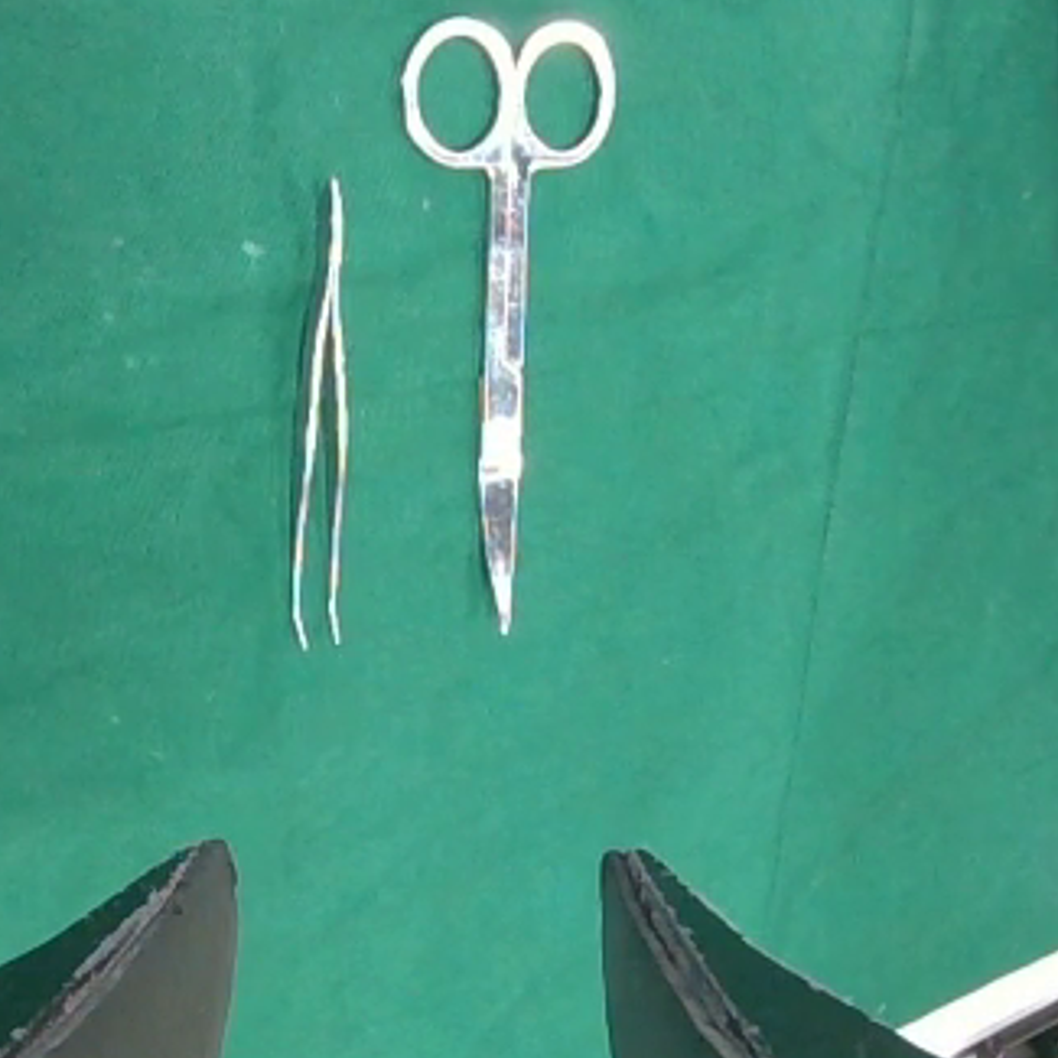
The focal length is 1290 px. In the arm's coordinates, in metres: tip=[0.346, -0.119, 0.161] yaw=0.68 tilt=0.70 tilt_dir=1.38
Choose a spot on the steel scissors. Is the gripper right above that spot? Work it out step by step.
Steel scissors: at (512, 154)
Spot straight below the gripper: (69, 544)
Offset right in the image ~ 0.104 m
Offset up in the image ~ 0.070 m
Image right, in the arm's axes = (cos(yaw), sin(yaw)) = (cos(0.68), sin(0.68)) = (0.778, 0.629)
Image up, in the arm's axes = (-sin(yaw), cos(yaw)) = (-0.629, 0.778)
Move = offset right * image right + offset up * image up = 0.104 * (0.778, 0.629) + 0.070 * (-0.629, 0.778) = (0.037, 0.120) m
Goal = tip + move = (0.346, -0.119) + (0.037, 0.120) = (0.383, 0.001) m
Distance to move = sqrt(0.037**2 + 0.120**2) = 0.126 m
Lined up (within 0.02 m)? 0.126 >= 0.02, so no
